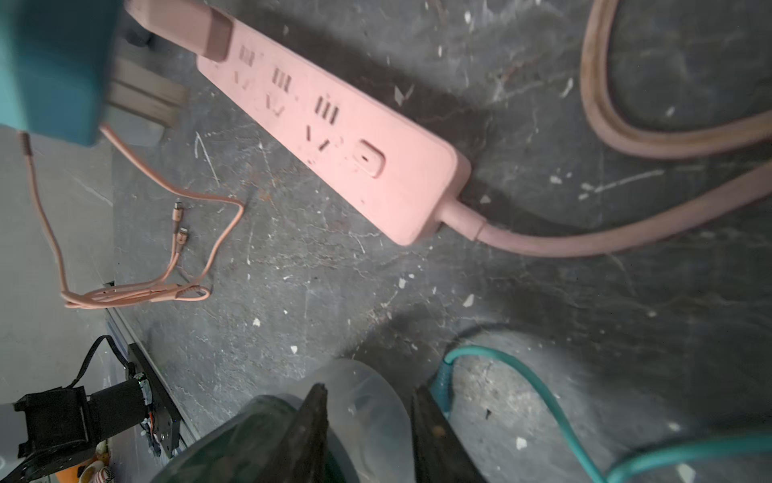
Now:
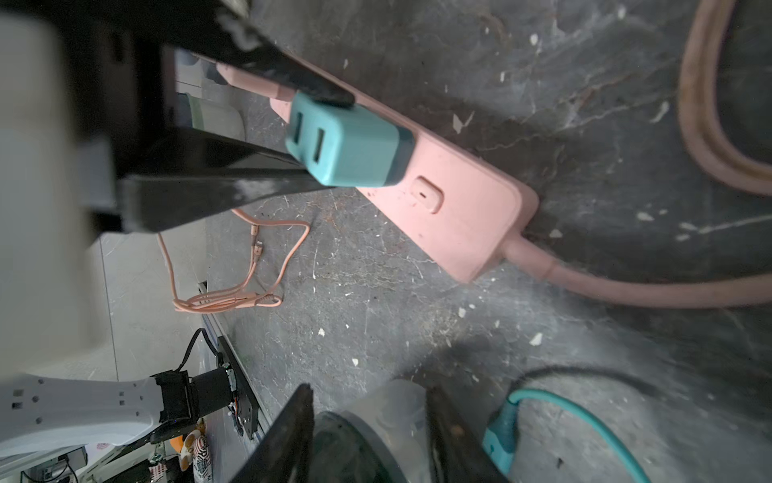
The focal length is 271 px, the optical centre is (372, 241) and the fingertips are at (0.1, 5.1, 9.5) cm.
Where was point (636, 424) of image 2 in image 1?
[548, 365]
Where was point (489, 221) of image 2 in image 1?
[428, 182]
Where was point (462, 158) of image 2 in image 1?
[402, 120]
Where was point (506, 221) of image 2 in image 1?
[442, 181]
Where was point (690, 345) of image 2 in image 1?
[589, 289]
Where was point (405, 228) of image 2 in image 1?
[347, 195]
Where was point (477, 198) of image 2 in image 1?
[416, 160]
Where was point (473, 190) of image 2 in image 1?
[412, 153]
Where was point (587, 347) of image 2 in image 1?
[511, 302]
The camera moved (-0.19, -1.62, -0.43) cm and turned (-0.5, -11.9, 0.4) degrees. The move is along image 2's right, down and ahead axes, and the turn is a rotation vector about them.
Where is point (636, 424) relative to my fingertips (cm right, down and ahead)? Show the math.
In image 1: (548, 365)
Lens distortion: small, but non-square pixels can throw off triangulation
Depth ≈ 10.1 cm
Right of the camera ≈ 9.9 cm
Down from the camera ≈ 6.3 cm
From the fingertips = (right, down, depth) − fingertips = (9.9, 6.3, 10.1) − (0.1, 5.1, 9.5) = (9.8, 1.2, 0.6) cm
Is that point where the fingertips would close? no
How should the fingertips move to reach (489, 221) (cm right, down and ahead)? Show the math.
In image 1: (428, 182)
Lens distortion: small
Corrected for the turn = (428, 182) rotated by (0.5, 11.9, -0.4) degrees = (490, 175)
Shift in y = 175 − 221 = -46 px
Pixels from centre = 175 − 241 = -66 px
Depth = (focal length × move down − pixels from centre × move ahead) ÷ shift = (271 × (-1.62) − (-66) × (-0.43)) ÷ (-46) = (-439.02 − 28.38) ÷ (-46) = -467.4 ÷ (-46) = 10.2 cm
Right of the camera = (x − centre x) × depth ÷ focal length = (489 − 372) × 10.2 ÷ 271 = 4.4 cm
Down from the camera = (y − centre y) × depth ÷ focal length = (221 − 241) × 10.2 ÷ 271 = -0.8 cm
From the fingertips = (right, down, depth) − fingertips = (4.4, -0.8, 10.2) − (0.1, 5.1, 9.5) = (4.3, -5.9, 0.7) cm
Is that point where the fingertips would close? no
